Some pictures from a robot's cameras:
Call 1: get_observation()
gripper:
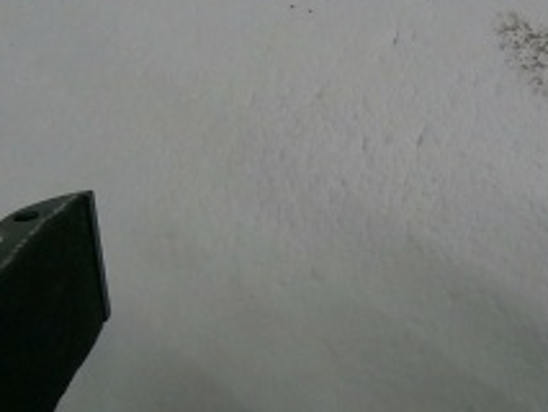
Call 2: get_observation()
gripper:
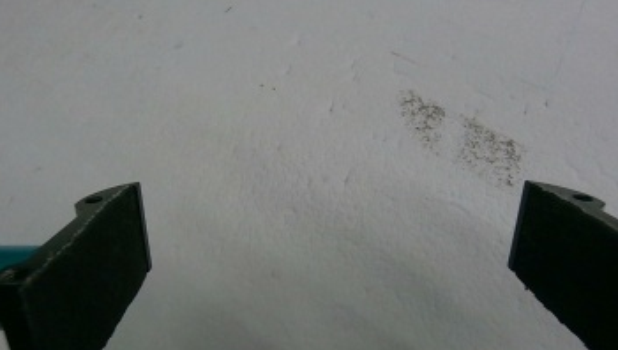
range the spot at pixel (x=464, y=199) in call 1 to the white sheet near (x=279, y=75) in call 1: 2.3in
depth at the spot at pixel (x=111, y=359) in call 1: 4.8in
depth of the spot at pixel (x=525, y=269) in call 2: 3.6in
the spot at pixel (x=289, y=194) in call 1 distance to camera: 5.3in
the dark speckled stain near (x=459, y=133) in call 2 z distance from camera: 6.1in
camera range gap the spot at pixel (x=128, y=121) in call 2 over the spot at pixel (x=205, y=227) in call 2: 0.9in
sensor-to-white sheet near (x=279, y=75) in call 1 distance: 6.0in
